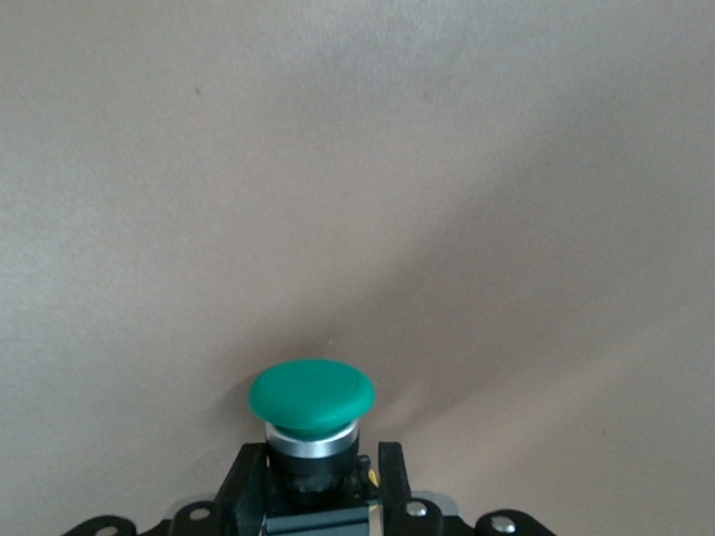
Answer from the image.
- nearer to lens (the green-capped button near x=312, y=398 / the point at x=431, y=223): the green-capped button near x=312, y=398
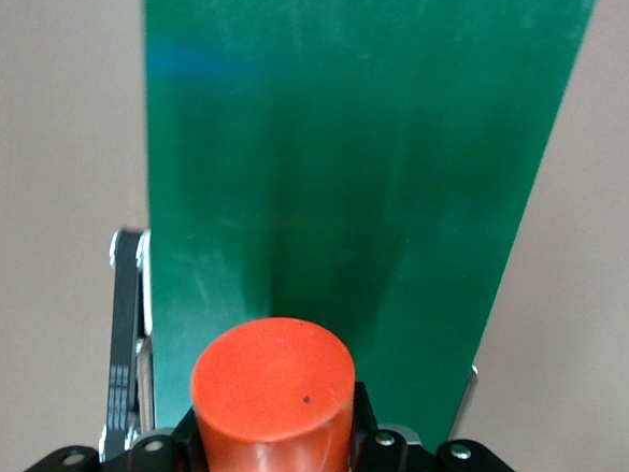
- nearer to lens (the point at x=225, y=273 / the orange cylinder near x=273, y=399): the orange cylinder near x=273, y=399
